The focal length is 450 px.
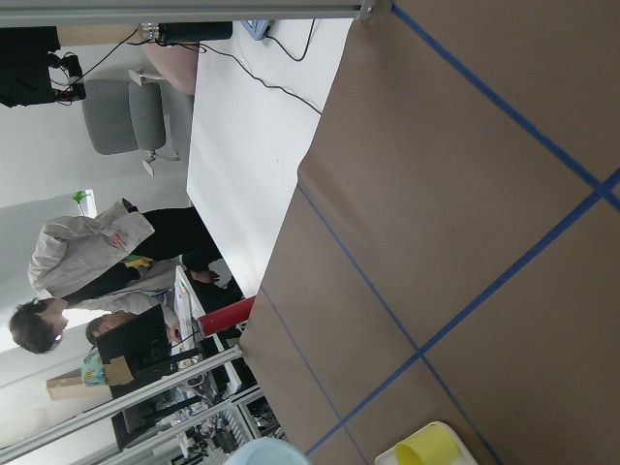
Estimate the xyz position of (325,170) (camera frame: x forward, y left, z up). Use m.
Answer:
(0.811, -0.025, 0.111)

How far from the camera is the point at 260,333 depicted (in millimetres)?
1305

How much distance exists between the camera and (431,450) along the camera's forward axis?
686 millimetres

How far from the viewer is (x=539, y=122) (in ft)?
1.544

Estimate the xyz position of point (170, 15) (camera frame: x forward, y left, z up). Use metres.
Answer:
(0.468, 0.148, 0.226)

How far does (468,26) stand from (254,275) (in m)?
1.124

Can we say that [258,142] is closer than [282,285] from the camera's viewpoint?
No

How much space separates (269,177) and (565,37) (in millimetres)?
870

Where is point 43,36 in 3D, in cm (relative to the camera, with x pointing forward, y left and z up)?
(102.1, 61.4, 44.6)

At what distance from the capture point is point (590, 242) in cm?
46.0

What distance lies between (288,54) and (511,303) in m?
0.711

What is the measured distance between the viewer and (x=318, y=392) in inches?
43.12

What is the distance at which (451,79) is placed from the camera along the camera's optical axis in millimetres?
543

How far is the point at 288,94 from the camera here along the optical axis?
103.2 cm

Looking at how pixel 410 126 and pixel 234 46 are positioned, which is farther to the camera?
pixel 234 46

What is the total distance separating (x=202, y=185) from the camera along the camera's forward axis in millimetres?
1664

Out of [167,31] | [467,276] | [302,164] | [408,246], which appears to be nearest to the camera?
[467,276]

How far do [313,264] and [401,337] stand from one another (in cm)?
25.7

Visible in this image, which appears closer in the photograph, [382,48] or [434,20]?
[434,20]

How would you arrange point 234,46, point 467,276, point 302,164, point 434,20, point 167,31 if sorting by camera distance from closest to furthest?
1. point 434,20
2. point 467,276
3. point 302,164
4. point 167,31
5. point 234,46

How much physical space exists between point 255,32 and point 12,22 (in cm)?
69.3

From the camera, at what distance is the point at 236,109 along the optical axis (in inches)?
49.85

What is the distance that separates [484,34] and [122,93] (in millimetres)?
2573
